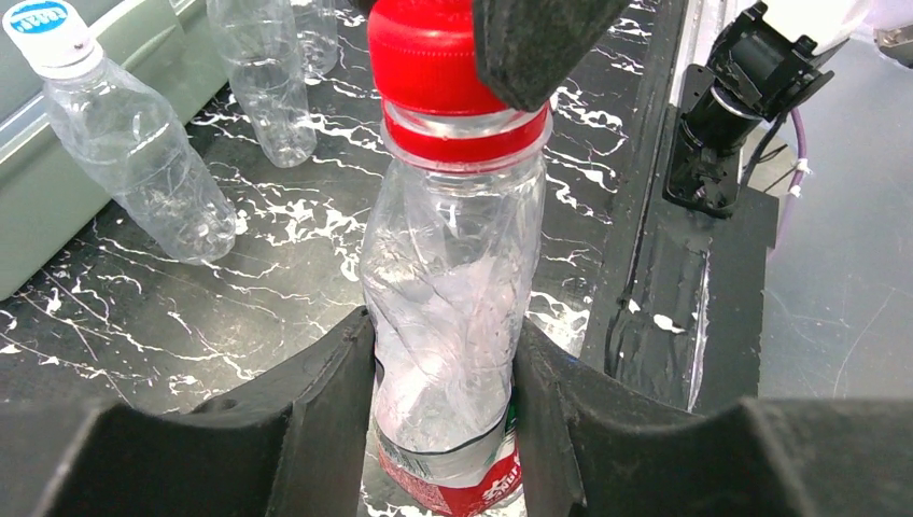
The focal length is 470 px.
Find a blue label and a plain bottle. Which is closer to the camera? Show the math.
Blue label: pixel (36, 24), depth: about 21.1 cm
Plain bottle: pixel (118, 128), depth: about 25.5 cm
Compare the depths: 21.1 < 25.5
Closer to the camera: blue label
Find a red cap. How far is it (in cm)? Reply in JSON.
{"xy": [420, 29], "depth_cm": 6.9}
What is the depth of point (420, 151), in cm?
8.2
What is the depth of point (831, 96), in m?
0.549
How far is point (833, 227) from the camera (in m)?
0.465
